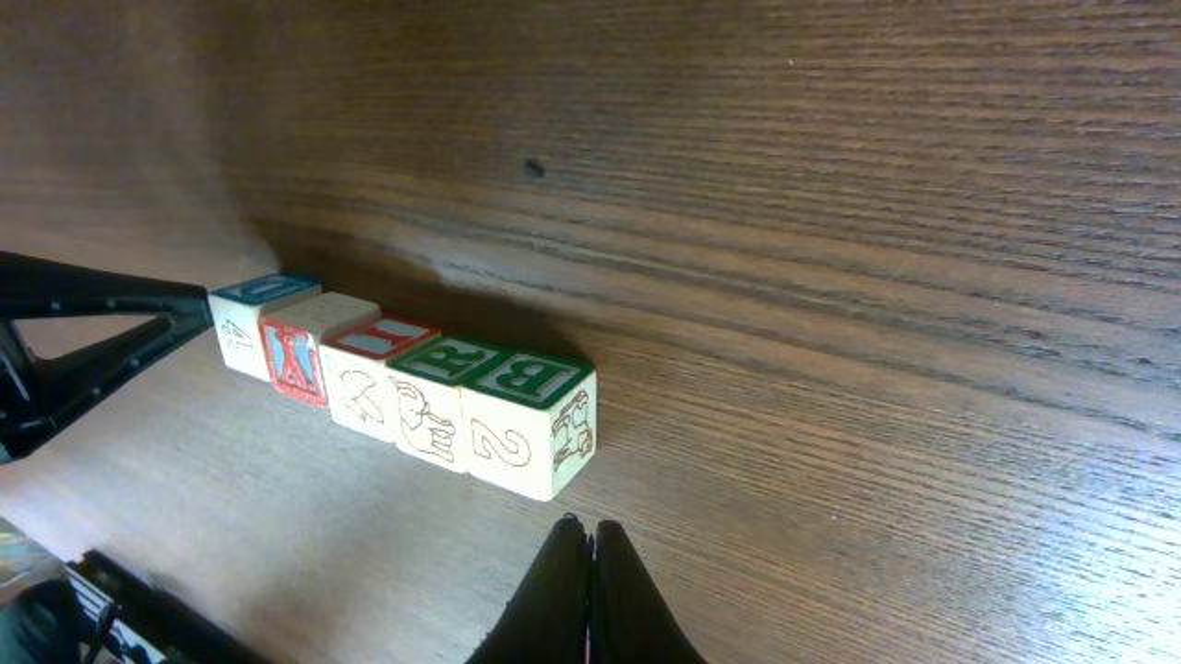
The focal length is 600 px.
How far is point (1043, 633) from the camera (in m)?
0.142
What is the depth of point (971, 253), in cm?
12.3
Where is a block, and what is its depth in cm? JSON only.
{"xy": [244, 301], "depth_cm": 21.5}
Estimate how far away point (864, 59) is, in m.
0.120
